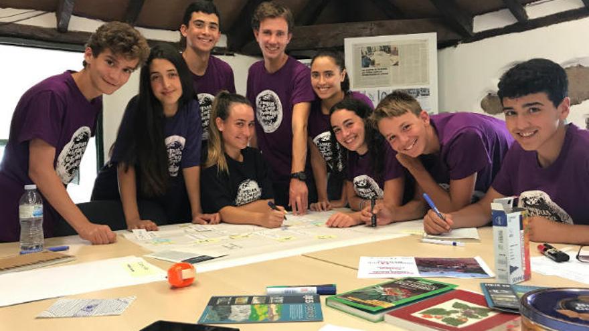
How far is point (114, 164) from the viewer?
7.11 feet

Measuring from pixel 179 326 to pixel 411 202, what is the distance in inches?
57.1

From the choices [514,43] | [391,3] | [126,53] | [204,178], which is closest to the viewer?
[126,53]

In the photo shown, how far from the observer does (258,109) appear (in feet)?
8.96

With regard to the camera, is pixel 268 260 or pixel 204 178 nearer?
pixel 268 260

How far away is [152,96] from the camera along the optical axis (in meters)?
2.08

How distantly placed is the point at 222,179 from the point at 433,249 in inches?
43.5

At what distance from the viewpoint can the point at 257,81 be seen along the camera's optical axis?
273 cm

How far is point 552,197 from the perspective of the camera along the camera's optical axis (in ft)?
4.93

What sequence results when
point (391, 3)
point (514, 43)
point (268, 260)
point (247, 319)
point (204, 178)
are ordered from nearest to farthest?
point (247, 319), point (268, 260), point (204, 178), point (514, 43), point (391, 3)

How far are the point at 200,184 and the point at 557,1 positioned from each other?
3904 millimetres

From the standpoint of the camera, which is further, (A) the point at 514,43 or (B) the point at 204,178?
(A) the point at 514,43

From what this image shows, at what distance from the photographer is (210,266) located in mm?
1251

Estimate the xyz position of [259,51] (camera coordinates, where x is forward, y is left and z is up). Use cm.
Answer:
(554, 42, 136)

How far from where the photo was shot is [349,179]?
2381 millimetres

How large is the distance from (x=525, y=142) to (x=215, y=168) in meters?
1.31

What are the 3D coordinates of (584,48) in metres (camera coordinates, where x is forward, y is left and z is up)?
(4.09, -2.57, 1.04)

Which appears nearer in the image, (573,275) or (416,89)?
(573,275)

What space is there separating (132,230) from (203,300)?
0.97 meters

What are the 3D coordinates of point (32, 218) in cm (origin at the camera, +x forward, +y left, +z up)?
(153, 87, -18)

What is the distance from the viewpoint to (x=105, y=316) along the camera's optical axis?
0.89 meters

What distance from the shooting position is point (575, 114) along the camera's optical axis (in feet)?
13.7

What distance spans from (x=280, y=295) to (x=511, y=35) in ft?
14.8
